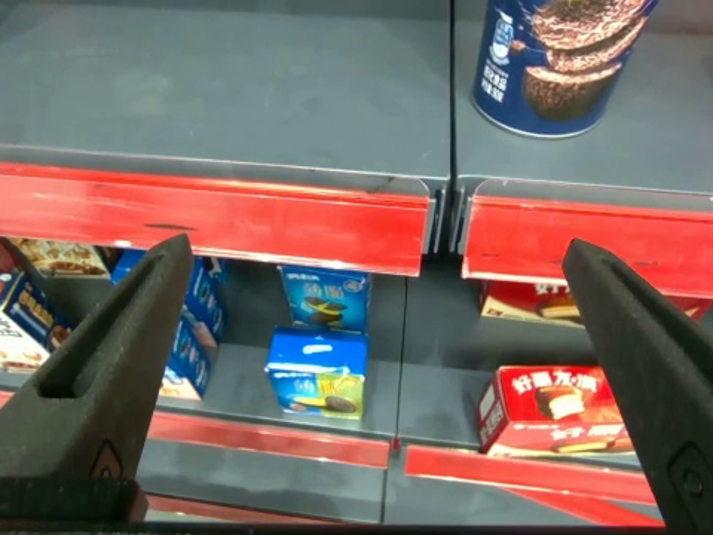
<question>Is the gap between the camera and the blue can at 560,55 smaller than 300 mm?
[A] Yes
[B] No</question>
<answer>A</answer>
<question>is pixel 75,72 more distant from the lens than pixel 381,150
[A] No
[B] Yes</question>
<answer>B</answer>
<question>I want to know how far pixel 684,55 is from the camera.
[A] 268 mm
[B] 2338 mm
[C] 1136 mm
[D] 551 mm</question>
<answer>A</answer>
